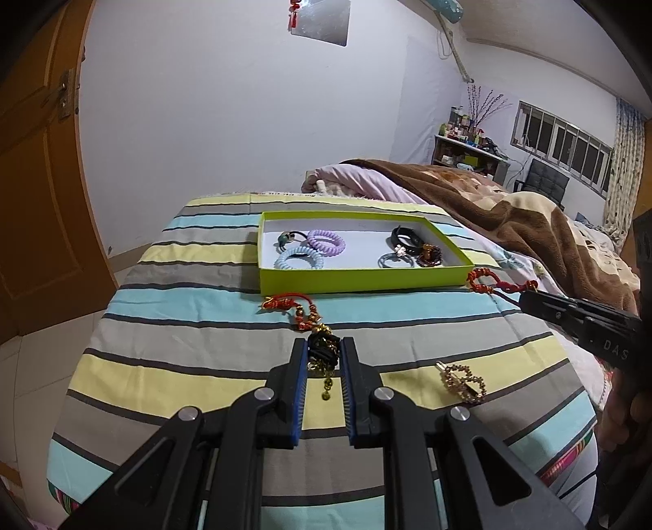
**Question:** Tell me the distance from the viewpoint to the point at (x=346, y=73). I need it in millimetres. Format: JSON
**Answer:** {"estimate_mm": 1166}

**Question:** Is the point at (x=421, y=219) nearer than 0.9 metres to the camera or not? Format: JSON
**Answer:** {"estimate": true}

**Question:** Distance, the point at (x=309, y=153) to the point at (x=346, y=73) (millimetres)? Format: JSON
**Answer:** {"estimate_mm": 614}

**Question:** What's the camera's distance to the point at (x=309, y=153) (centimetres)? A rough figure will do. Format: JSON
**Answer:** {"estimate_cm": 139}

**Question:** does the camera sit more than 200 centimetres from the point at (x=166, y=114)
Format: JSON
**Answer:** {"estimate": false}

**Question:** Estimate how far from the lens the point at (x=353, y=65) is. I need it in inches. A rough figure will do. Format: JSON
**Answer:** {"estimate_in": 45}

